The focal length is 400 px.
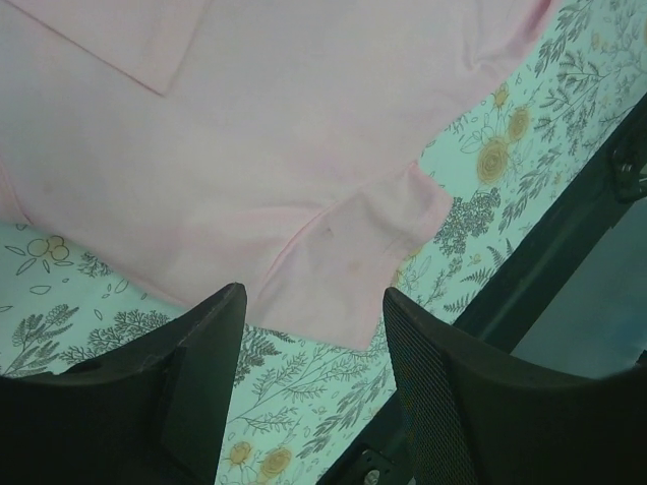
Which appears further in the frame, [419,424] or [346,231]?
[346,231]

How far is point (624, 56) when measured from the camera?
1.345ft

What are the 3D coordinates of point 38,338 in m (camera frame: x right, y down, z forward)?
(-0.152, 0.051, 0.206)

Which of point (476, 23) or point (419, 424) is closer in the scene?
point (419, 424)

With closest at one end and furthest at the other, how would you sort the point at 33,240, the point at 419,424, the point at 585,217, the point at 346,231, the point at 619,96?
the point at 419,424 → the point at 33,240 → the point at 346,231 → the point at 619,96 → the point at 585,217

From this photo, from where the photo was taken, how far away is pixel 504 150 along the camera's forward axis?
356mm

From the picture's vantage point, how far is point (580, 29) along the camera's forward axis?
362 mm

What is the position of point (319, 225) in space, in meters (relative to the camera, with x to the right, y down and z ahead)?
(-0.003, -0.012, 0.277)

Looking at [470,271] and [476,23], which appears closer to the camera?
[476,23]

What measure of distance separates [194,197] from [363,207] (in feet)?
0.400

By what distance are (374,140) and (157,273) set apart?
168 millimetres

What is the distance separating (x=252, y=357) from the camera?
282 millimetres

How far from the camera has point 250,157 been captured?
23.7 centimetres

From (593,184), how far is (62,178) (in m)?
0.509

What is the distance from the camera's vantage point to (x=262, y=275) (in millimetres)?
266

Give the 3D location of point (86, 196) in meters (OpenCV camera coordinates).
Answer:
(-0.120, -0.023, 0.198)

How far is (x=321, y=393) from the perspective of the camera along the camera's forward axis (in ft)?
1.082

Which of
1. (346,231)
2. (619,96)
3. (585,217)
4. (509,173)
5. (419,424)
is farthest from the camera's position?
(585,217)

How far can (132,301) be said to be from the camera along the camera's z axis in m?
0.227

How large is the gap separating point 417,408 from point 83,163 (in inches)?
7.42

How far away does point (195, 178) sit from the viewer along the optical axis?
8.79 inches

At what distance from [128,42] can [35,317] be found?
14.8cm

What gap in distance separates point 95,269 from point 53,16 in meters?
0.121
